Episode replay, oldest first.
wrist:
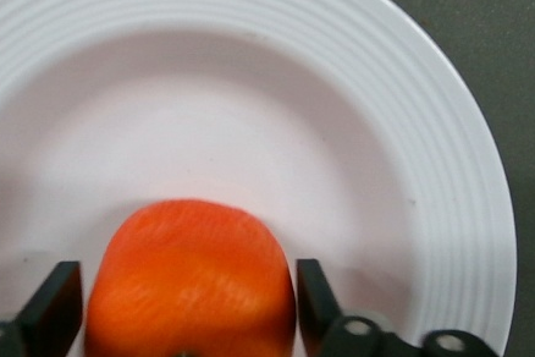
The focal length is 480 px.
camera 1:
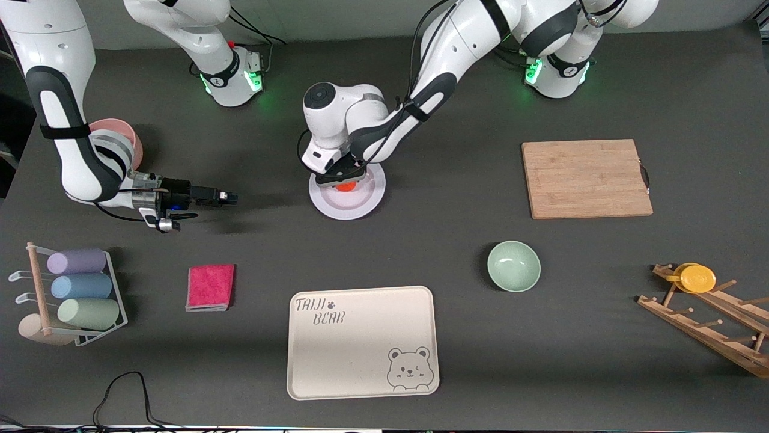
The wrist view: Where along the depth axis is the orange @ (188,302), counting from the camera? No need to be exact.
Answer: About 5 in
